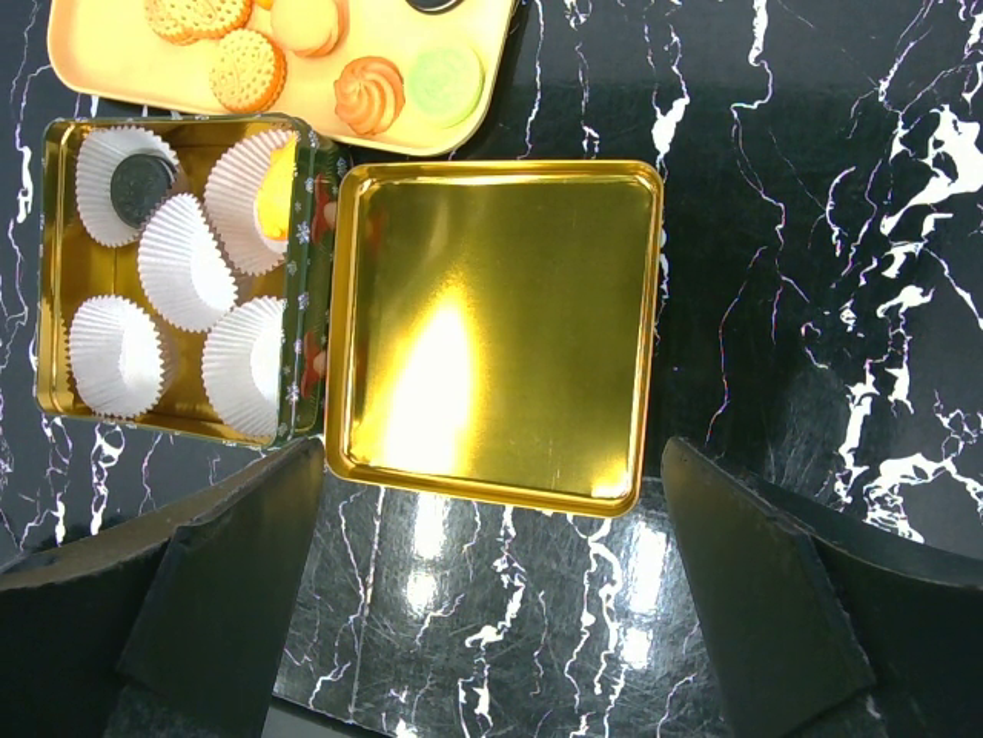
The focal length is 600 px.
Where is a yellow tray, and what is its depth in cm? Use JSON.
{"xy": [493, 288], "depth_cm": 32.1}
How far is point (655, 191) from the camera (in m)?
0.29
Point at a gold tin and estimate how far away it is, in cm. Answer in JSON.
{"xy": [80, 269], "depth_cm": 35.9}
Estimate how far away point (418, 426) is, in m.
0.34
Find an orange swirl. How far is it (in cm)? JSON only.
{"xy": [370, 99], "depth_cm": 32.3}
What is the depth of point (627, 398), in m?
0.30
